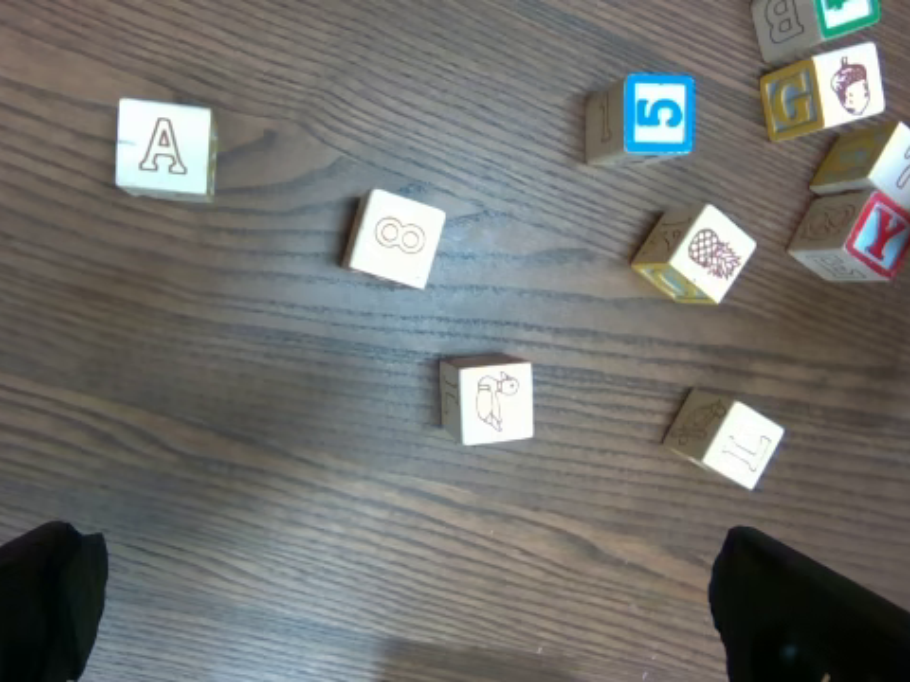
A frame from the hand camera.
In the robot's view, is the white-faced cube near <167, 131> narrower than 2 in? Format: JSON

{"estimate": true}

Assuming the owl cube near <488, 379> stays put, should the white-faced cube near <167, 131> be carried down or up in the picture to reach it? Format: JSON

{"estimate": "down"}

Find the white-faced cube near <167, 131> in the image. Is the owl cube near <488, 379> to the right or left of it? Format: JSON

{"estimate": "right"}

